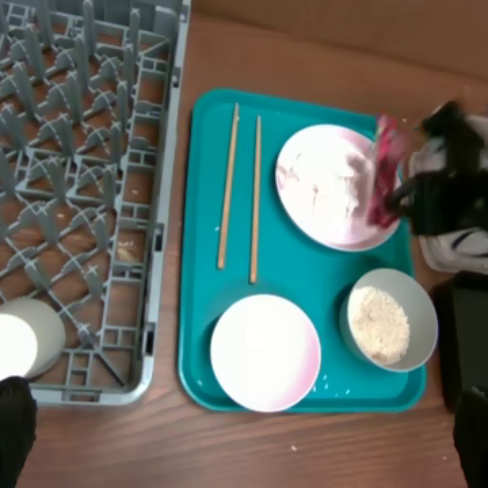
(1) How far do I need to slide sideways to line up with the pink bowl at (265, 350)?
Solution: 2.0 centimeters to the right
(2) How far to go forward till I'm level with the pink bowl at (265, 350)?
Solution: 31.1 centimeters
